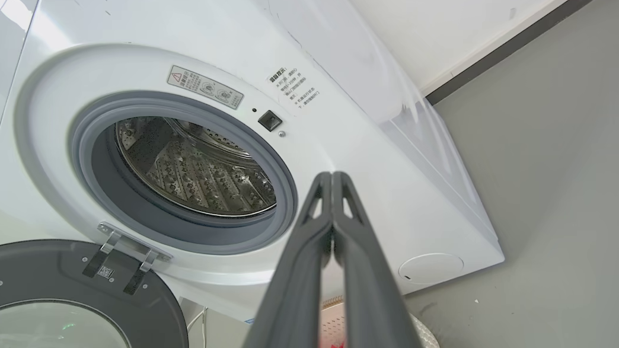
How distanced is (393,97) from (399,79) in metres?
0.200

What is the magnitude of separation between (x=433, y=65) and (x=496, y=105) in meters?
0.226

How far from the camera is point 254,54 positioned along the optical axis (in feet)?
0.921

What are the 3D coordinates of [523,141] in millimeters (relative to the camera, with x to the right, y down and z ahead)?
(476, -73, 614)

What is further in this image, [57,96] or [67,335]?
[67,335]

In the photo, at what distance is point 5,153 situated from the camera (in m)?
0.420

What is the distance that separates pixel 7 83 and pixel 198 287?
0.472 meters

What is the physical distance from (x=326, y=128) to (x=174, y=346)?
540 millimetres

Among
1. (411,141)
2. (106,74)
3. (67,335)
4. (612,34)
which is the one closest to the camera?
(106,74)

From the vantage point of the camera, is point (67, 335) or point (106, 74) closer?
point (106, 74)

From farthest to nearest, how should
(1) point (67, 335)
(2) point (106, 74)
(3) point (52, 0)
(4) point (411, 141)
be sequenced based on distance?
(1) point (67, 335) > (4) point (411, 141) > (2) point (106, 74) > (3) point (52, 0)

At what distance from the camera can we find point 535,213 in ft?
1.693

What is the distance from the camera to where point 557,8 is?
0.687 m

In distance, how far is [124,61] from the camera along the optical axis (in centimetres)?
31.8

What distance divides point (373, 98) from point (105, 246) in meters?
0.528

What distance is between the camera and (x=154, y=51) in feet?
1.000

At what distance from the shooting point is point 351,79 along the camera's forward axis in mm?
340

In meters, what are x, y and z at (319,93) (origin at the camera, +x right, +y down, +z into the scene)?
(0.009, -0.084, 0.302)

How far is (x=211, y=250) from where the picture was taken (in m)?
0.572

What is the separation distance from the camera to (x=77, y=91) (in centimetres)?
35.3

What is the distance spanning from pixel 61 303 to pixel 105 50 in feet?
1.445

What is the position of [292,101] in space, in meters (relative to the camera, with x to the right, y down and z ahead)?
(-0.019, -0.078, 0.311)

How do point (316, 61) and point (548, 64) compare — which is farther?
point (548, 64)
